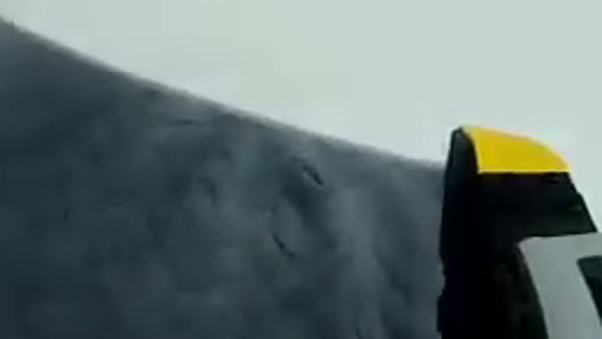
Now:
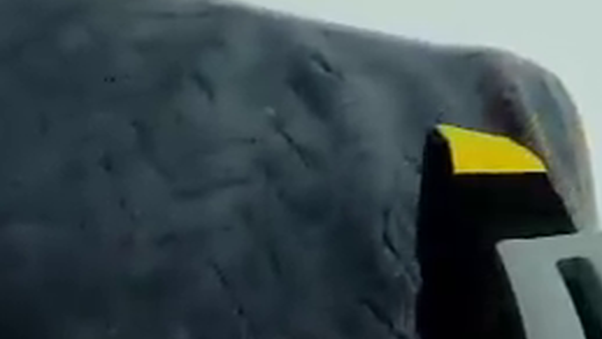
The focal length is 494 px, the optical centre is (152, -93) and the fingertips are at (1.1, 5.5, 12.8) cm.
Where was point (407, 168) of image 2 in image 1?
[378, 268]
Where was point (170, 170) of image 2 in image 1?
[178, 264]
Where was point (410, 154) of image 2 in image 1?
[381, 255]
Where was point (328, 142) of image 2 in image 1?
[314, 247]
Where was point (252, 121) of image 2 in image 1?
[249, 224]
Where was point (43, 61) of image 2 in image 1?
[66, 154]
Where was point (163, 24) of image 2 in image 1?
[179, 130]
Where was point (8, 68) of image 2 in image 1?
[39, 161]
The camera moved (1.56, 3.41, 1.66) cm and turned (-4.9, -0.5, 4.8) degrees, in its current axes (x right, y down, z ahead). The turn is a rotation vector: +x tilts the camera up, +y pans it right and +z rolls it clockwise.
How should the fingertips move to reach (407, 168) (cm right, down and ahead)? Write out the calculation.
In image 1: (378, 268)
Lens distortion: too large to triangulate
Depth ≈ 13.4 cm
Right of the camera ≈ 8.7 cm
Down from the camera ≈ 8.9 cm
Offset = (right, down, depth) − fingertips = (8.7, 8.9, 13.4) − (1.1, 5.5, 12.8) = (7.6, 3.4, 0.6) cm
Between the fingers? no
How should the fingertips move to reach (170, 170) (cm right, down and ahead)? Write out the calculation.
In image 1: (178, 264)
Lens distortion: too large to triangulate
Depth ≈ 14.5 cm
Right of the camera ≈ 0.6 cm
Down from the camera ≈ 8.6 cm
Offset = (right, down, depth) − fingertips = (0.6, 8.6, 14.5) − (1.1, 5.5, 12.8) = (-0.5, 3.1, 1.7) cm
Between the fingers? no
